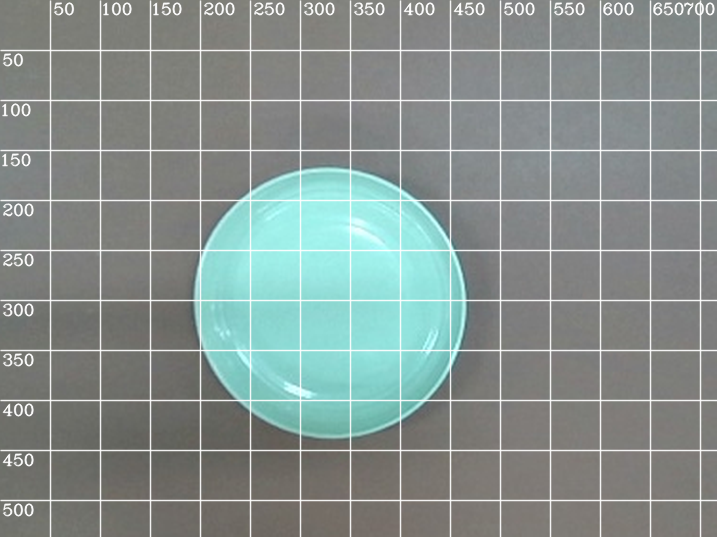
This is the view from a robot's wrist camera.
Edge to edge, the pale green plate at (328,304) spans 0.199 m.
